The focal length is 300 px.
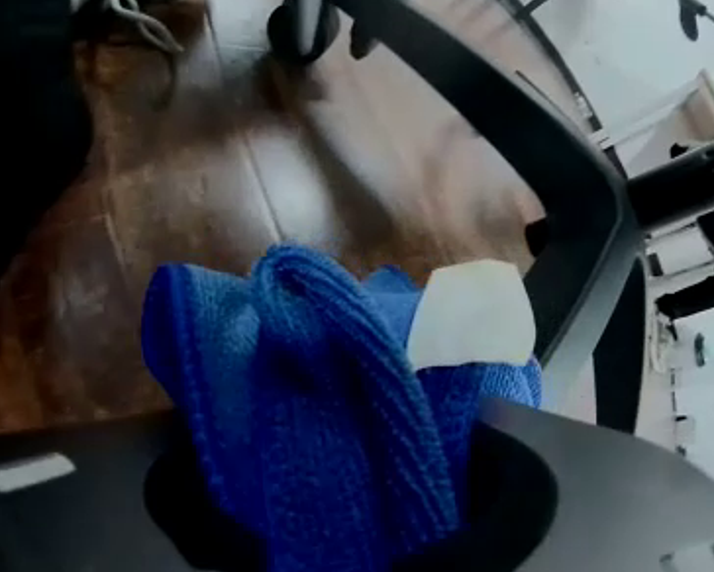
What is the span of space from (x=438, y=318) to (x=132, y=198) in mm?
177

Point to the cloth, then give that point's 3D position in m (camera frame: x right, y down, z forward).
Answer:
[303, 424], at (-0.016, 0.042, 0.087)

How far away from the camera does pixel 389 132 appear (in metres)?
0.286

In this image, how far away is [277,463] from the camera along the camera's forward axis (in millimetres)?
83

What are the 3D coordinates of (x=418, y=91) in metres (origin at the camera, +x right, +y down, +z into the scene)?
(0.086, -0.265, 0.345)

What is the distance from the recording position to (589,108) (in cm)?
161.2

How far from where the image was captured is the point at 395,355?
3.41 inches

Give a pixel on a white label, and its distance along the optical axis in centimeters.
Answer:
(473, 320), 10.3 centimeters

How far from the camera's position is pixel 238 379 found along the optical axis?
86 mm

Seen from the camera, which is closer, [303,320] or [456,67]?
[303,320]

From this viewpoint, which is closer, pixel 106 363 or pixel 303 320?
pixel 303 320

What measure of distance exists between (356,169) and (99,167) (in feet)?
0.640

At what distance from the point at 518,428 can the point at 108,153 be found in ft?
0.796

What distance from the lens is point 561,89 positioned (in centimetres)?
142.7

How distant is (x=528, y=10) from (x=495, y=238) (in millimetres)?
2459

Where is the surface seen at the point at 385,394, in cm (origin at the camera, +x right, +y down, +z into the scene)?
(0.8, 3.1, 8.4)

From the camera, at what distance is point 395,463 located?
8.3 cm

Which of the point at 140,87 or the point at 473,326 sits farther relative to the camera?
the point at 140,87

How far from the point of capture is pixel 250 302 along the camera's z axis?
0.092 meters
